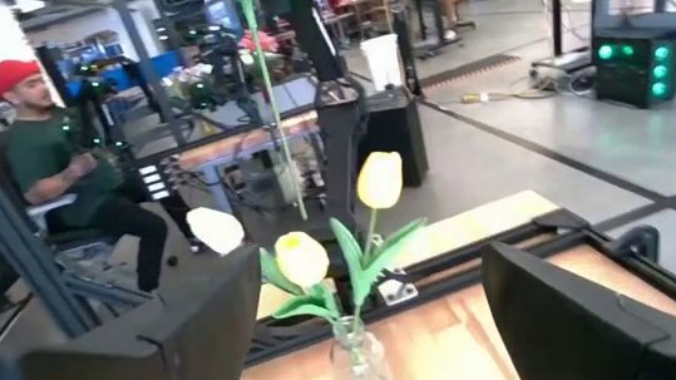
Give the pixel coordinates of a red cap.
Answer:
(14, 75)

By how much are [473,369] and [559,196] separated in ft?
6.75

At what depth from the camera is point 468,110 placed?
12.654ft

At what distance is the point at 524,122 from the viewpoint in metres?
3.30

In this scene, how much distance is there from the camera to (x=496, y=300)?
3.87 inches

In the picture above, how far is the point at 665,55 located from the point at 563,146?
0.96 meters

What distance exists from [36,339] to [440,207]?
8.242ft

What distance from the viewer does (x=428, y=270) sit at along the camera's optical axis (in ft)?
2.18

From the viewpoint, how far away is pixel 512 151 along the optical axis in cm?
291.2

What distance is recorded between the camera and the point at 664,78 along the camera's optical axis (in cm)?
290.0

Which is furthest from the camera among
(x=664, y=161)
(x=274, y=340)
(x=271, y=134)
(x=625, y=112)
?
(x=625, y=112)

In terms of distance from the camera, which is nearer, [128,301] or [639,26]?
[128,301]

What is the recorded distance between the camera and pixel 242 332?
3.48 inches

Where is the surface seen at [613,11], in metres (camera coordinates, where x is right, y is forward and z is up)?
(2.185, 3.256, 1.410)

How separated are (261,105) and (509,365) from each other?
1702 mm

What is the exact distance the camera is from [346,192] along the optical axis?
554 mm

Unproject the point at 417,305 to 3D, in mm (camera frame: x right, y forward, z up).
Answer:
(120, 619, -176)
